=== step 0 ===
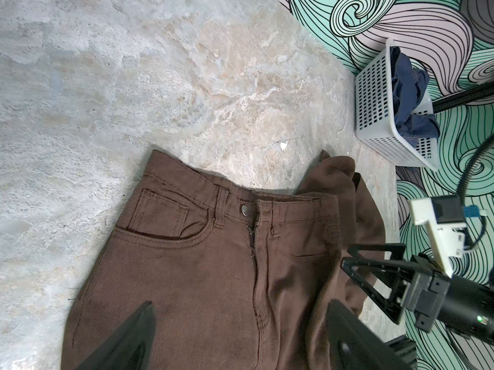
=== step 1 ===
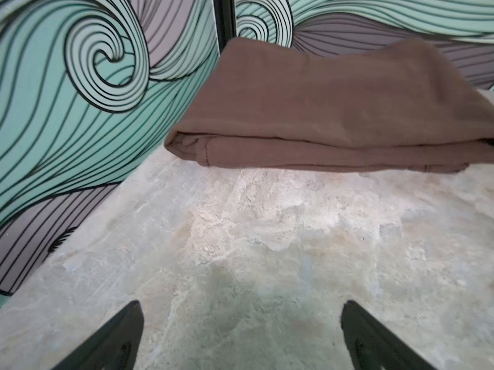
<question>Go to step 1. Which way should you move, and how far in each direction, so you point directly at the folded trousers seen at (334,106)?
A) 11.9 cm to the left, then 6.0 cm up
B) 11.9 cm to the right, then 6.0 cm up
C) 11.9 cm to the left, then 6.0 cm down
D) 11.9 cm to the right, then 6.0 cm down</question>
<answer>B) 11.9 cm to the right, then 6.0 cm up</answer>
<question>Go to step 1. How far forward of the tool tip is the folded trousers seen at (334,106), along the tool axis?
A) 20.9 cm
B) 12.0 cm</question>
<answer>A) 20.9 cm</answer>
